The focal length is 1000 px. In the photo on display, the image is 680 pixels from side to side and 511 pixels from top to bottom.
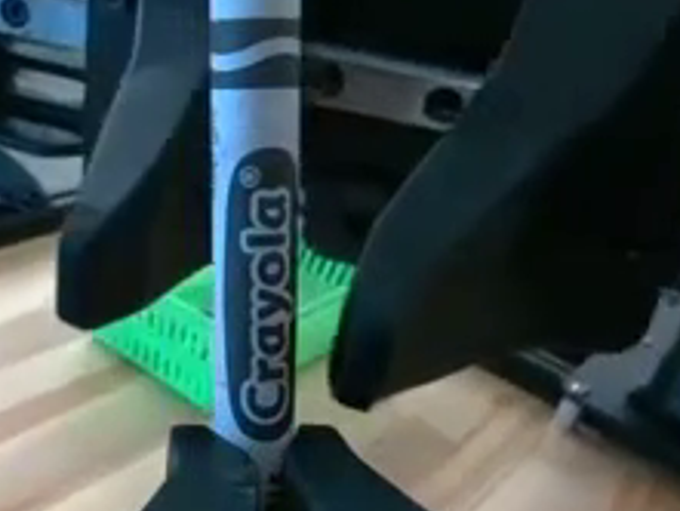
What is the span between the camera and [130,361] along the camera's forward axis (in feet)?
1.684

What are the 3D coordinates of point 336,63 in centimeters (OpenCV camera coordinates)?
(-0.1, -3.2, 17.0)

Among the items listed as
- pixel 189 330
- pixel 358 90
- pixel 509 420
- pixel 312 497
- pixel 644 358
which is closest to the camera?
pixel 312 497

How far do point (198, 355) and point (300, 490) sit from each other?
1.313 feet

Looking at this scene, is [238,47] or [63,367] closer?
[238,47]

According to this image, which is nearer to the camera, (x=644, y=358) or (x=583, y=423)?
(x=583, y=423)

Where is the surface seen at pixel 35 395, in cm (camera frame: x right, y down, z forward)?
(-14.7, 6.7, 46.3)

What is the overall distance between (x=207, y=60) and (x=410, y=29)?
0.050m

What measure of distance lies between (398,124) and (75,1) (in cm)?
6.3

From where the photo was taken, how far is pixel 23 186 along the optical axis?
0.593 meters

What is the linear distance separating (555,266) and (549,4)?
36 millimetres

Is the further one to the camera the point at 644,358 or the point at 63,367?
the point at 644,358

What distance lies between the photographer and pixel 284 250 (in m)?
0.097

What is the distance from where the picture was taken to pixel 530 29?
14.0 centimetres

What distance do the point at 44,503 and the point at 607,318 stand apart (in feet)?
1.000

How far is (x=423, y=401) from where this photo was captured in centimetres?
56.8

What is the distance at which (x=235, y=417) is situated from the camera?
9.7cm

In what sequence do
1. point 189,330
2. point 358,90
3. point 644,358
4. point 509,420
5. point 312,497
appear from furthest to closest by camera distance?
point 644,358
point 509,420
point 189,330
point 358,90
point 312,497

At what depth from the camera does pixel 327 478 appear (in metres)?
0.090

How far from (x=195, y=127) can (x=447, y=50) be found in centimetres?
6.0

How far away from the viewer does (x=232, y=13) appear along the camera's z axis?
93 mm

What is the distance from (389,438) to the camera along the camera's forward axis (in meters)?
0.525

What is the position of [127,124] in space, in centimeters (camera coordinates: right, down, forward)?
(-2.6, -1.6, 12.1)
